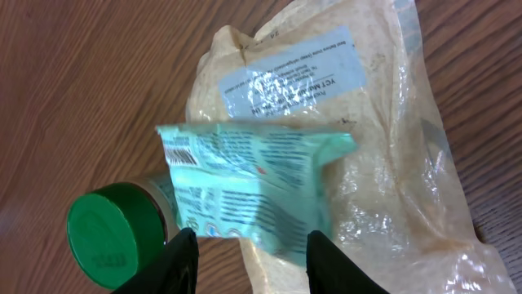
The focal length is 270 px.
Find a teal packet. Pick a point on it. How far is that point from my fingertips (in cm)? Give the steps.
Where the fingertips would meet: at (258, 243), depth ≈ 9.5 cm
Teal packet: at (245, 167), depth ≈ 14.1 cm
Ahead = object depth - fingertip depth = 14.1 - 9.5 = 4.6 cm
Right of the fingertips ≈ -0.7 cm
Down from the fingertips ≈ -2.4 cm
Total distance = sqrt(ahead^2 + right^2 + down^2) = sqrt(4.6^2 + (-0.7)^2 + (-2.4)^2) = 5.2 cm
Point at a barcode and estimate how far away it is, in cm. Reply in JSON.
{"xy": [178, 156], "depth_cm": 15.9}
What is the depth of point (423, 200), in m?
0.147
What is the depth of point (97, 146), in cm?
27.8
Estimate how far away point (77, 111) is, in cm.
28.2
